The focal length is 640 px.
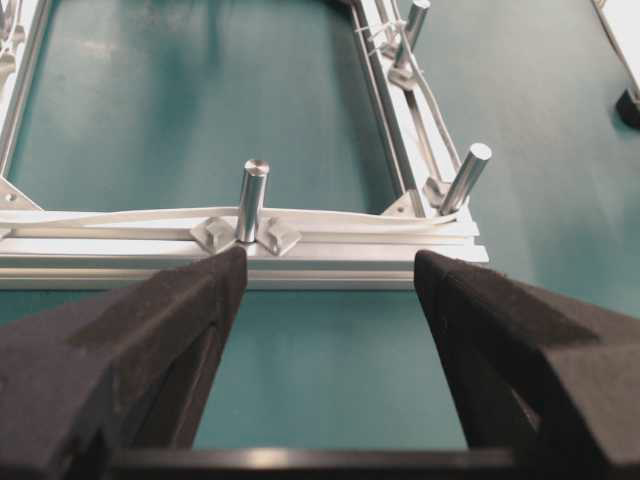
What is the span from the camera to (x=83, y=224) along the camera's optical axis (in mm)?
332

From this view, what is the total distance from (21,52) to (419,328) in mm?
310

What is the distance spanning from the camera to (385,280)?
1.200 ft

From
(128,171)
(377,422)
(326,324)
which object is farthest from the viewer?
(128,171)

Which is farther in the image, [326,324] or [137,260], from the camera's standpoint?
[326,324]

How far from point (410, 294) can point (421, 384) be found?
0.06 metres

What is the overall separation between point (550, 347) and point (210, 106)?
392 millimetres

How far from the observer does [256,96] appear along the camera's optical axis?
1.537 ft

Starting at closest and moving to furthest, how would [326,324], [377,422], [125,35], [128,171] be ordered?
[377,422] → [326,324] → [128,171] → [125,35]

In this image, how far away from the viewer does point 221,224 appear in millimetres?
344

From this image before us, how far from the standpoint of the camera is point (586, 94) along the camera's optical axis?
55.5 centimetres

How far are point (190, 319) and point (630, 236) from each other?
1.352 ft

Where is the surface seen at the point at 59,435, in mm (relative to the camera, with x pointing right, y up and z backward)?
(-33, -27, -84)

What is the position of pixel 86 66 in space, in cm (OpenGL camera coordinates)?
(-15.9, 12.2, -45.4)

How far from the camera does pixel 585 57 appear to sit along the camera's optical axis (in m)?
0.60

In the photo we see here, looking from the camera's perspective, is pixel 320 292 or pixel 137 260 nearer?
pixel 137 260

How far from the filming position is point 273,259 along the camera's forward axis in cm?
34.1

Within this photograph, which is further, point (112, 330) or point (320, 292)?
point (320, 292)

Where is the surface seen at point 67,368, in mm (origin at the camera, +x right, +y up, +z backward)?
(-34, -19, -89)

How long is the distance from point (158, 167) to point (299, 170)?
0.303 feet

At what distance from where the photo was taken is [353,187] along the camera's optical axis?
1.402 ft

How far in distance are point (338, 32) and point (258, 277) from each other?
0.923 feet

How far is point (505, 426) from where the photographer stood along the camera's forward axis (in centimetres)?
12.2
